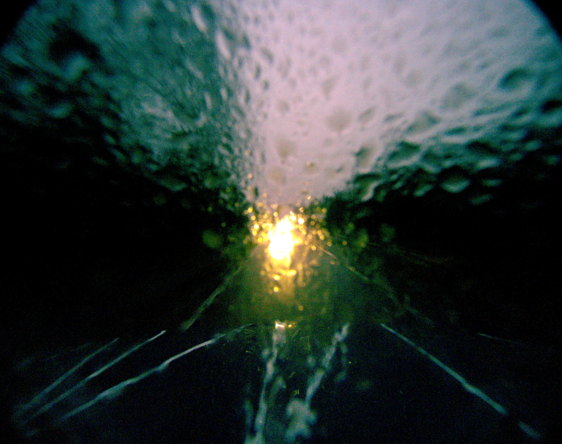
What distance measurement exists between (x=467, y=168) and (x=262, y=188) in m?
23.6

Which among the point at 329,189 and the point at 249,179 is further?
the point at 329,189

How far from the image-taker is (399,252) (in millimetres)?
9641

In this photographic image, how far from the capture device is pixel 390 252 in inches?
387

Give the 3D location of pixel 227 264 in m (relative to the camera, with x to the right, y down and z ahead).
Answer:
(-2.26, 1.66, 8.19)

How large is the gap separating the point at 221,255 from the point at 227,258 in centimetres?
178

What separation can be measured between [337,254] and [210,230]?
50.5 feet

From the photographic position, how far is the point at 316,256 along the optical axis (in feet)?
30.1

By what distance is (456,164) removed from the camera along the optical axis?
869 inches

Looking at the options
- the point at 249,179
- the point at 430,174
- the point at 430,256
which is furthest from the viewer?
the point at 430,174

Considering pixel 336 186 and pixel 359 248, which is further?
pixel 336 186

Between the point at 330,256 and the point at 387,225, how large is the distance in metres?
14.8

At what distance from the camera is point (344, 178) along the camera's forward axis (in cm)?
4784

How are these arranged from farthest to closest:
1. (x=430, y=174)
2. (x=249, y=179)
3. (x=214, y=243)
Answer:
(x=430, y=174)
(x=249, y=179)
(x=214, y=243)

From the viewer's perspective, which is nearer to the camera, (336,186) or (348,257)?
(348,257)

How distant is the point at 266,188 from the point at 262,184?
0.55m

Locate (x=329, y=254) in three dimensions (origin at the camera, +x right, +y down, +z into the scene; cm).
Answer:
(238, 150, 987)

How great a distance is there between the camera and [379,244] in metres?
13.5

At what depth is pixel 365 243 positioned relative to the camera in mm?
13853

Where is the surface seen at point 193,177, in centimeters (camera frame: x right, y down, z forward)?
(-843, -445, 1883)

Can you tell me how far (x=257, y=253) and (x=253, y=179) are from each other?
32.4ft

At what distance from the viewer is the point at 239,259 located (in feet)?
30.9

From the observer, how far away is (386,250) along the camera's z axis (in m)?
10.6
